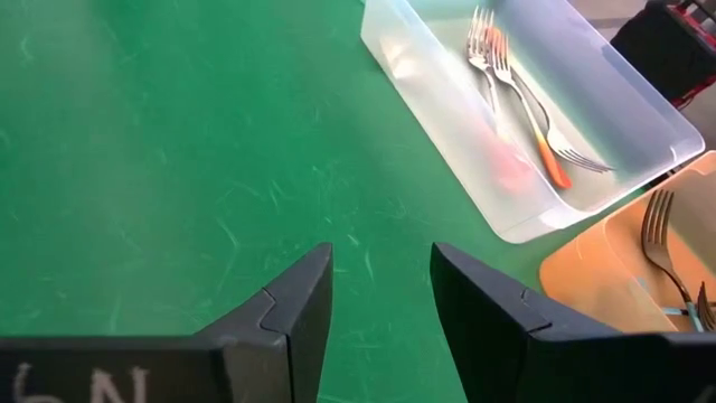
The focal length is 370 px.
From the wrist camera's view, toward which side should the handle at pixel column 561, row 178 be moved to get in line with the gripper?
Left

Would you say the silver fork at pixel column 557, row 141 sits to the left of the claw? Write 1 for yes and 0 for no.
0

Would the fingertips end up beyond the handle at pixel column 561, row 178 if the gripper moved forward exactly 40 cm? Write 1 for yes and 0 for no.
1

